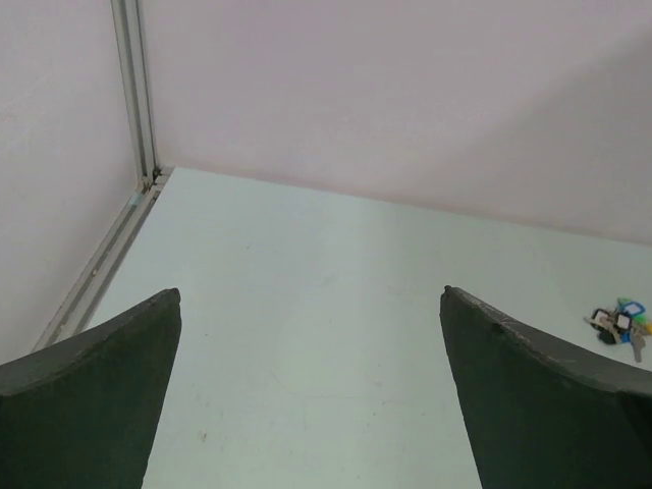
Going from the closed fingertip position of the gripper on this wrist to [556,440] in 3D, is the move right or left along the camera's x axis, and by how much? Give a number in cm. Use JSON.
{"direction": "right", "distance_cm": 4.7}

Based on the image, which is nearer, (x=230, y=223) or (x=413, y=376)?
(x=413, y=376)

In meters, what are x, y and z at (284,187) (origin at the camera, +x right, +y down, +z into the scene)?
(-0.075, -0.101, 0.785)

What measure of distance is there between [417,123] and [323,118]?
0.495 feet

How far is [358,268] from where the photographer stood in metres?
0.671

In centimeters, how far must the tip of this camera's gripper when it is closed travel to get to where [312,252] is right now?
53.0

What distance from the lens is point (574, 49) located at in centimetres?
61.7

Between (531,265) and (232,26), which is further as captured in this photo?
(531,265)

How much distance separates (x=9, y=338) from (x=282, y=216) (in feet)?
1.335

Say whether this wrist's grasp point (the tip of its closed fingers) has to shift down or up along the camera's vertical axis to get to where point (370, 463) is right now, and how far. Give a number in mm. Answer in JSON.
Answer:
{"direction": "down", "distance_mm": 213}

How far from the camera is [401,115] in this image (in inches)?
27.51

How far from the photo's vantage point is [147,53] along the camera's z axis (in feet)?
2.140

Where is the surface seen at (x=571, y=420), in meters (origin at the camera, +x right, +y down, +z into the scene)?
(0.042, 0.030, 0.075)

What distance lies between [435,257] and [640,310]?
32.6cm

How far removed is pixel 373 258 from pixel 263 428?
0.316m

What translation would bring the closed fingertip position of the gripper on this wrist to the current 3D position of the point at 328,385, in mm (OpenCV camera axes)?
(8, 149, 373)

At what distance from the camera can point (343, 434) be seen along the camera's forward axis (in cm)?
48.1

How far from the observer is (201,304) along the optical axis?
0.575 m

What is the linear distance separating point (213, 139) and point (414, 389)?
0.512 meters

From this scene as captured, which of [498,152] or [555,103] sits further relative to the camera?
[498,152]

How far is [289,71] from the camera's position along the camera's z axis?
0.662 m

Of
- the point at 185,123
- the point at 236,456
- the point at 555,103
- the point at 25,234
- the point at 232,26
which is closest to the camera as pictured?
the point at 236,456

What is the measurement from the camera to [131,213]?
72.8cm

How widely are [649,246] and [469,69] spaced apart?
0.518m

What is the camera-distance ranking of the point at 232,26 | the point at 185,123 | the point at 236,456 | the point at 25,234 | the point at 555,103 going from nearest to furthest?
the point at 236,456 < the point at 25,234 < the point at 232,26 < the point at 555,103 < the point at 185,123

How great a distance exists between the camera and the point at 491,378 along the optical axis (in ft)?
0.355

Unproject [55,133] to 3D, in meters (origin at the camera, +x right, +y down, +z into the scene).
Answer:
(-0.324, -0.132, 0.512)
